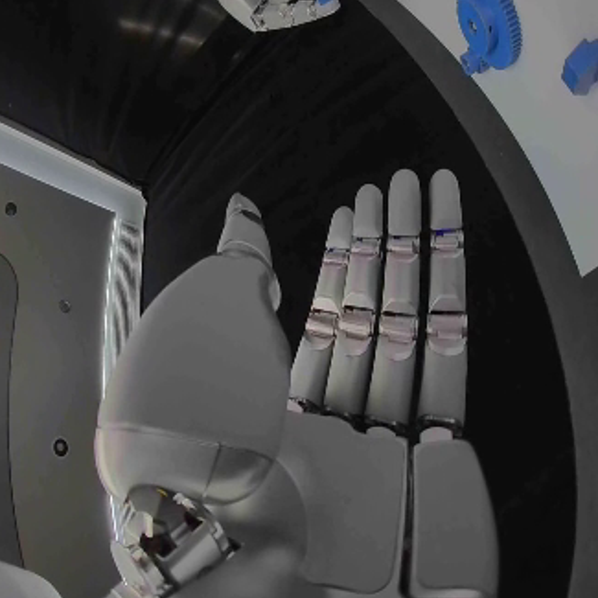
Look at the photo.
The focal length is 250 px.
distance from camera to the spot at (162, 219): 1.224m
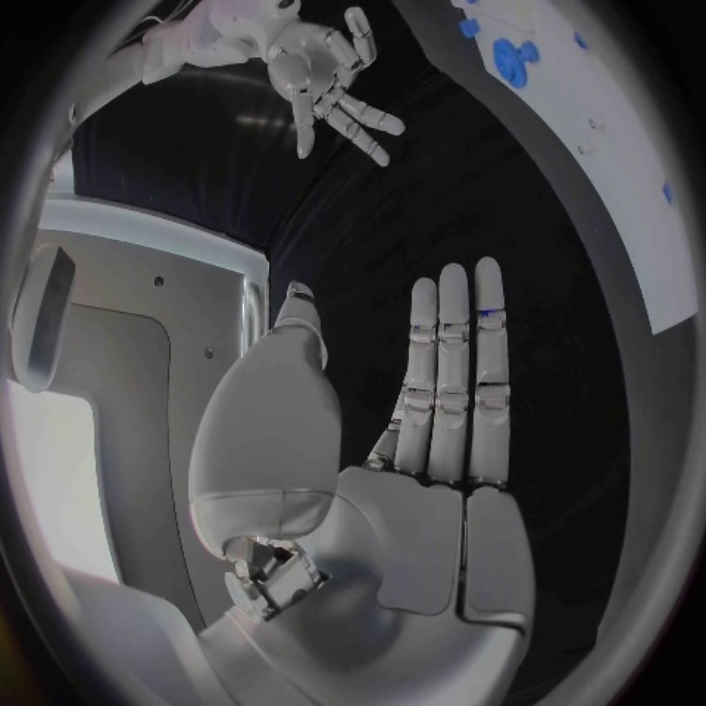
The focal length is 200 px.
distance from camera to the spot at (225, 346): 1.175m
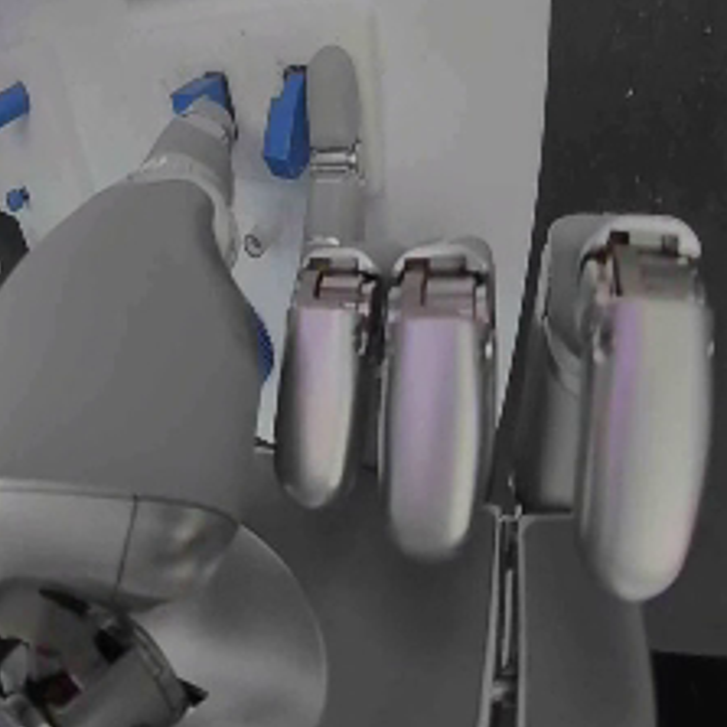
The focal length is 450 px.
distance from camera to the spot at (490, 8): 0.106m
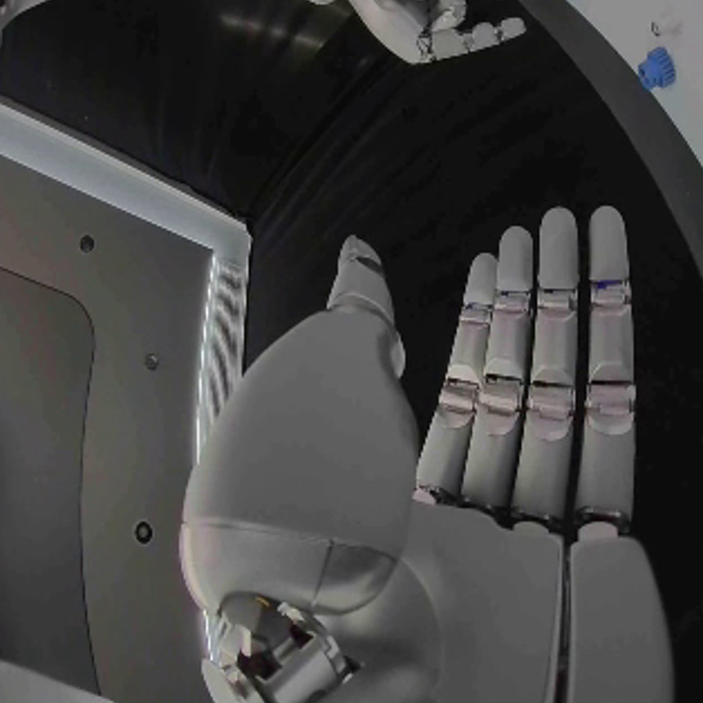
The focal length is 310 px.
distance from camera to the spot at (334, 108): 1.190m
